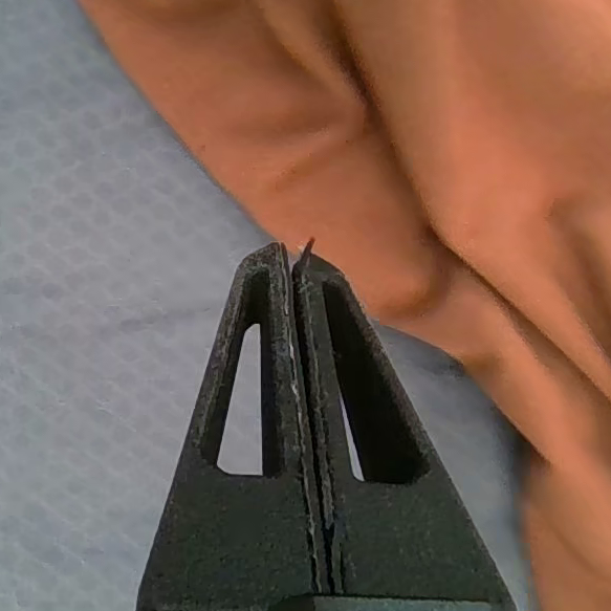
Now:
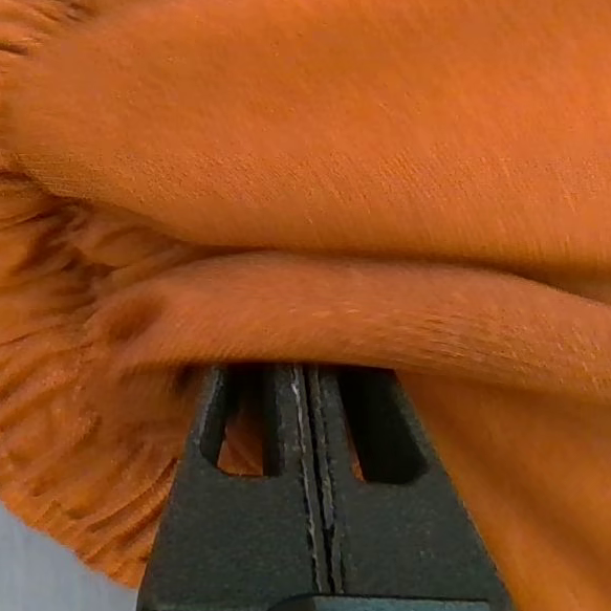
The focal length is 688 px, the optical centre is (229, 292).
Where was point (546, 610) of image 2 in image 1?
[466, 258]
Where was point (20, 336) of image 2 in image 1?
[151, 53]
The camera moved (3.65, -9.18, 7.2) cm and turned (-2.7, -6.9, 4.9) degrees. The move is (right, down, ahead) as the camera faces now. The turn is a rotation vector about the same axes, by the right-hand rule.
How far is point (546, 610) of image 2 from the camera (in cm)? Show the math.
Match in image 1: (466, 258)
Lens distortion: small
With the camera's turn undone = (466, 258) rotated by (2.7, 6.9, -4.9) degrees = (559, 198)
Disparity in y = 198 - 610 = -412 px
Pixels from centre = 198 - 292 = -94 px
Depth = (focal length × move down - pixels from centre × move ahead) / disparity = (688 × (-9.18) - (-94) × 7.2) / (-412) = (-6315.84 - (-676.8)) / (-412) = -5639.04 / (-412) = 13.7 cm
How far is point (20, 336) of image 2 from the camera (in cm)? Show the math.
Match in image 1: (151, 53)
Lens distortion: small
With the camera's turn undone = (151, 53) rotated by (2.7, 6.9, -4.9) degrees = (212, 22)
Disparity in y = 22 - 336 = -314 px
Pixels from centre = 22 - 292 = -270 px
Depth = (focal length × move down - pixels from centre × move ahead) / disparity = (688 × (-9.18) - (-270) × 7.2) / (-314) = (-6315.84 - (-1944)) / (-314) = -4371.84 / (-314) = 13.9 cm
